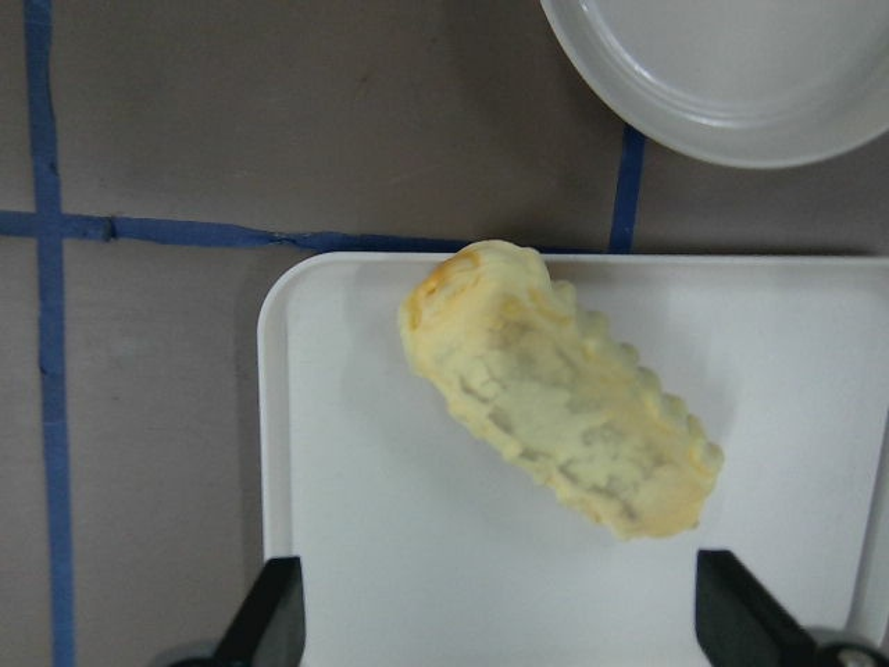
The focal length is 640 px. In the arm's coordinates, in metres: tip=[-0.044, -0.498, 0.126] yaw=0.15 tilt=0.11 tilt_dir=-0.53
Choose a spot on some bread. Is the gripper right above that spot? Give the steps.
Bread: at (529, 371)
Going straight down, the gripper lands at: (449, 416)
Gap right in the picture ≈ 0.026 m
Gap up in the picture ≈ 0.030 m
Picture right, in the arm's axes = (cos(yaw), sin(yaw)) = (cos(0.15), sin(0.15)) = (0.989, 0.149)
Picture up, in the arm's axes = (-sin(yaw), cos(yaw)) = (-0.149, 0.989)
Move = gap right · picture right + gap up · picture up = 0.026 · (0.989, 0.149) + 0.030 · (-0.149, 0.989) = (0.021, 0.034) m
New position = tip + move = (-0.044, -0.498) + (0.021, 0.034) = (-0.023, -0.464) m
Distance to move = √(0.021² + 0.034²) = 0.040 m
Lined up (within 0.02 m)? 0.040 ≥ 0.02, so no
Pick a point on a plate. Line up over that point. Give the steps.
Plate: at (748, 82)
Going straight down, the gripper lands at: (449, 416)
Gap right in the picture ≈ 0.126 m
Gap up in the picture ≈ 0.142 m
Picture right, in the arm's axes = (cos(yaw), sin(yaw)) = (cos(0.15), sin(0.15)) = (0.989, 0.149)
Picture up, in the arm's axes = (-sin(yaw), cos(yaw)) = (-0.149, 0.989)
Move = gap right · picture right + gap up · picture up = 0.126 · (0.989, 0.149) + 0.142 · (-0.149, 0.989) = (0.103, 0.159) m
New position = tip + move = (-0.044, -0.498) + (0.103, 0.159) = (0.059, -0.339) m
Distance to move = √(0.103² + 0.159²) = 0.189 m
Lined up before the move (within 0.02 m)? 0.189 ≥ 0.02, so no
